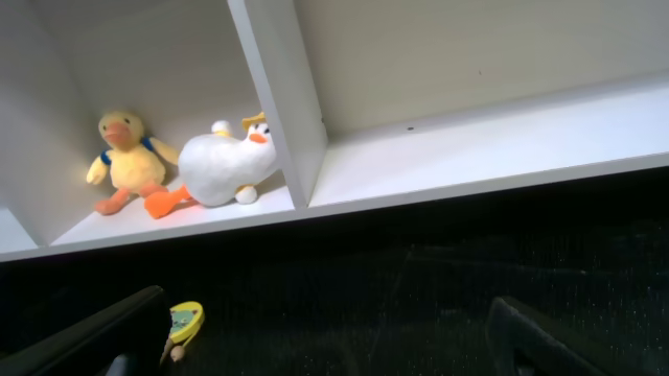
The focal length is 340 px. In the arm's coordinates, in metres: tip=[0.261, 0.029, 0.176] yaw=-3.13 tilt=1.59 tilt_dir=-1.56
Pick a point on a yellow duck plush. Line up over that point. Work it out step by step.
Yellow duck plush: pixel (123, 157)
Going straight down, the gripper lands: below the image
Offset right in the image ≈ -0.287 m
Offset up in the image ≈ 0.328 m
Image right, in the arm's axes = (cos(yaw), sin(yaw)) = (cos(-3.13), sin(-3.13)) = (-1.000, -0.012)
Image up, in the arm's axes = (-sin(yaw), cos(yaw)) = (0.012, -1.000)
Move = offset right × image right + offset up × image up = -0.287 × (-1.000, -0.012) + 0.328 × (0.012, -1.000) = (0.291, -0.325) m
Goal = tip + move = (0.261, 0.029) + (0.291, -0.325) = (0.552, -0.296) m
Distance to move = √(0.291² + (-0.325)²) = 0.436 m
Lined up before the move (within 0.02 m)? 0.436 ≥ 0.02, so no
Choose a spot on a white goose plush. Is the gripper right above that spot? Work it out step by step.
White goose plush: pixel (223, 165)
Going straight down, the gripper lands: below the image
Offset right in the image ≈ -0.125 m
Offset up in the image ≈ 0.238 m
Image right, in the arm's axes = (cos(yaw), sin(yaw)) = (cos(-3.13), sin(-3.13)) = (-1.000, -0.012)
Image up, in the arm's axes = (-sin(yaw), cos(yaw)) = (0.012, -1.000)
Move = offset right × image right + offset up × image up = -0.125 × (-1.000, -0.012) + 0.238 × (0.012, -1.000) = (0.128, -0.236) m
Goal = tip + move = (0.261, 0.029) + (0.128, -0.236) = (0.389, -0.207) m
Distance to move = √(0.128² + (-0.236)²) = 0.268 m
Lined up (within 0.02 m)? 0.268 ≥ 0.02, so no
